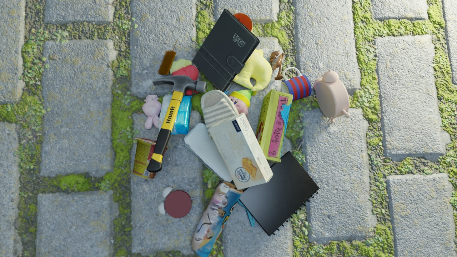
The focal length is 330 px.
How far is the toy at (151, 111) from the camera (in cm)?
105.8
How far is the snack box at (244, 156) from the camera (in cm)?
95.9
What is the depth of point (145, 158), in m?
0.971
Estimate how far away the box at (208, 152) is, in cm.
105.9
